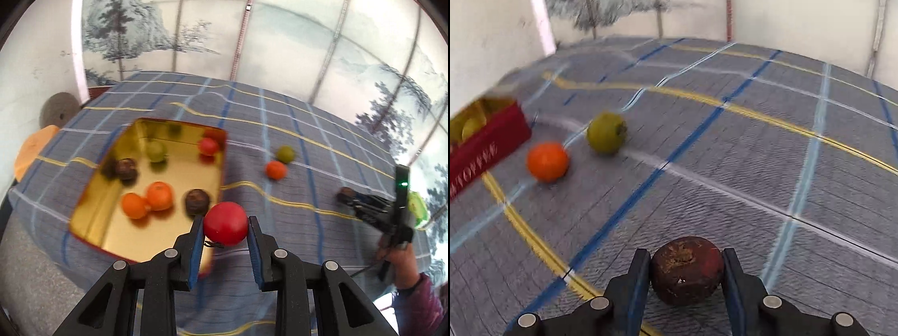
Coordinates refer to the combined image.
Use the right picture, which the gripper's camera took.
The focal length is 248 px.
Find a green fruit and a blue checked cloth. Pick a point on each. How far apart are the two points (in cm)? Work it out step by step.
Green fruit: at (607, 132), depth ≈ 19.4 cm
Blue checked cloth: at (806, 168), depth ≈ 18.6 cm
Difference across the image ≈ 16.7 cm
Depth difference = 19.4 − 18.6 = 0.8 cm
Distance = √(difference across the image² + depth difference²) = √(16.7² + 0.8²) = 16.7 cm
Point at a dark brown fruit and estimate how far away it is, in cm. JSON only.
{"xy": [687, 275], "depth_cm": 9.8}
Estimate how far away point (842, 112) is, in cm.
25.1
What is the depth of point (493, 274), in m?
0.133
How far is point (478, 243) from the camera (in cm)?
14.9
